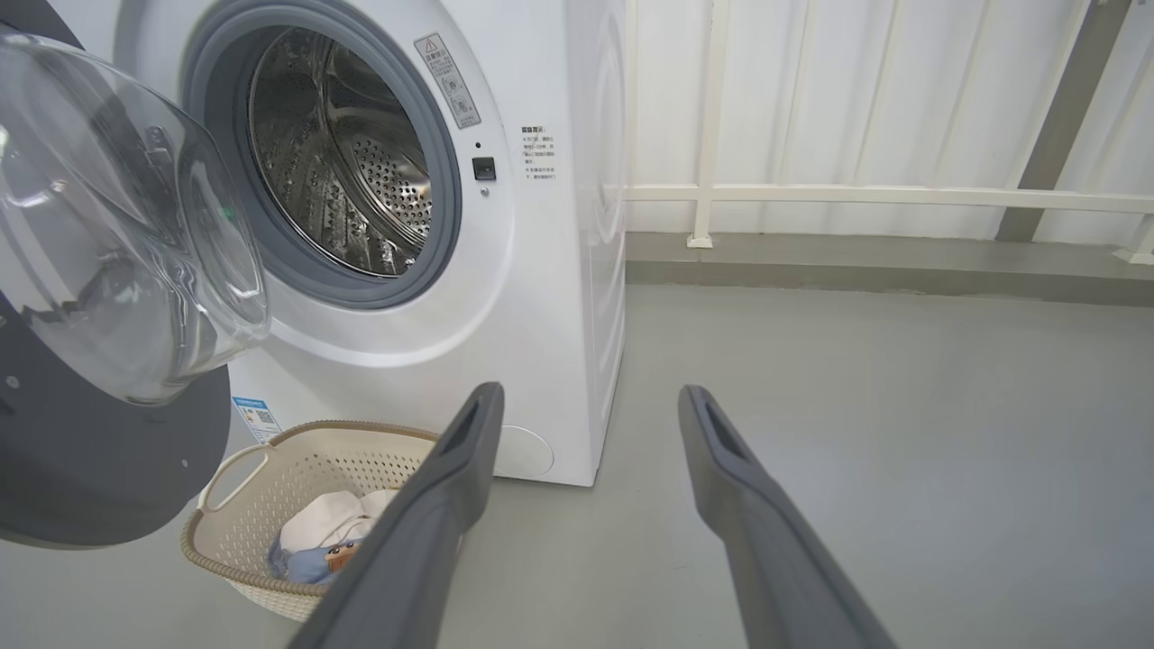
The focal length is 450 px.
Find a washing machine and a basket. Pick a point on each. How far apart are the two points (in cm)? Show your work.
Washing machine: at (471, 160), depth: about 43.2 cm
Basket: at (330, 456), depth: about 62.5 cm
Difference across the image: about 42.6 cm
Depth difference = 62.5 - 43.2 = 19.3 cm
Straight-line distance = sqrt(difference across the image^2 + depth difference^2) = sqrt(42.6^2 + 19.3^2) = 46.8 cm
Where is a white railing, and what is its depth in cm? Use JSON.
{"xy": [707, 192], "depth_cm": 113.9}
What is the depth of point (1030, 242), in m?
1.091
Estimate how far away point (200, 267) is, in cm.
32.9
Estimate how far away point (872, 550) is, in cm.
52.0
